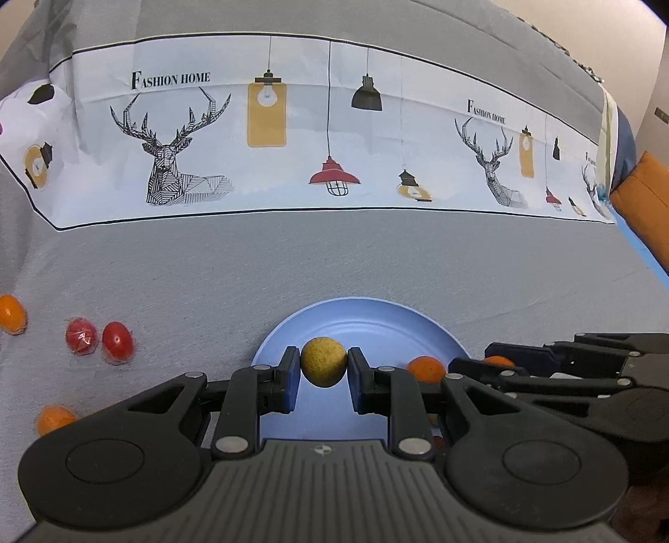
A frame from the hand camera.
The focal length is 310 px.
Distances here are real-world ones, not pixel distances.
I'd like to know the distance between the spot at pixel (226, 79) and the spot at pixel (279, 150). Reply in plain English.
Straight line: 14.9 cm.
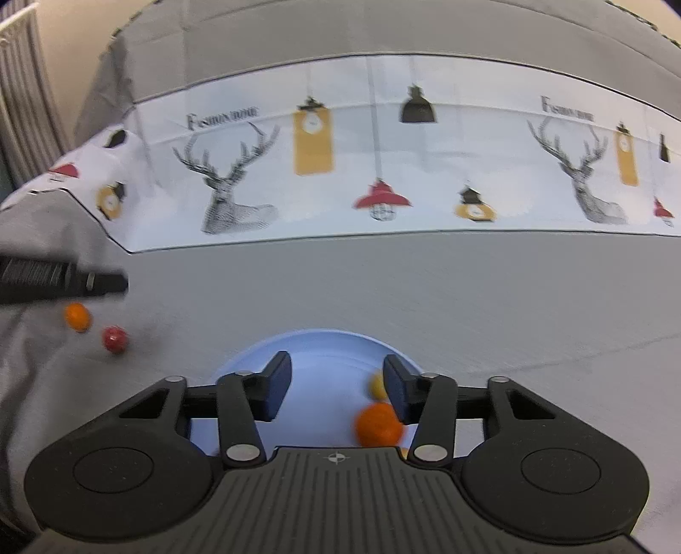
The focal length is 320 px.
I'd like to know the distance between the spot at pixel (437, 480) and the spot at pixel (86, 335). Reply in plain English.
Straight line: 45.2 cm.
